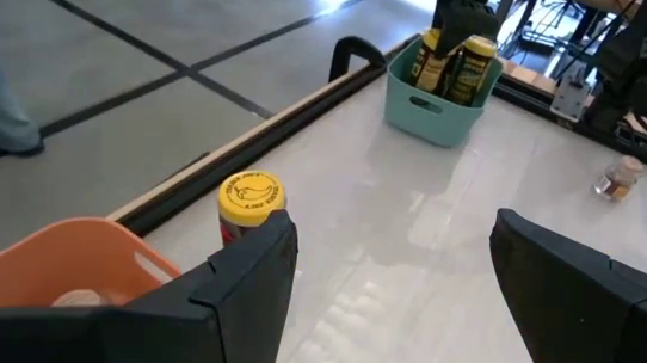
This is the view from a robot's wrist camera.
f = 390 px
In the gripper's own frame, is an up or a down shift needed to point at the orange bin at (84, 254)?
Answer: down
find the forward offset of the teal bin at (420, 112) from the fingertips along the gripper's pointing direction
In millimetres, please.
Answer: 421 mm
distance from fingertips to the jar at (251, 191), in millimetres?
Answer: 202 mm
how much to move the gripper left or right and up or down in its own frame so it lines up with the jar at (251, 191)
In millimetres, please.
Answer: left: 90 mm and down: 63 mm
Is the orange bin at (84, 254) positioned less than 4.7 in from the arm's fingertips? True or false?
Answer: false
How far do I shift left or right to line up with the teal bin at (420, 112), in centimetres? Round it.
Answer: right: 7 cm
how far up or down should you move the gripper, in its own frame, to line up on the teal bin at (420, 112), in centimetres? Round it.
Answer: down: 6 cm
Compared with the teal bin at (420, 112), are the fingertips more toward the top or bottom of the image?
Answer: bottom
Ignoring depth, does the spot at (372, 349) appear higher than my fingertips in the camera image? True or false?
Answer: false
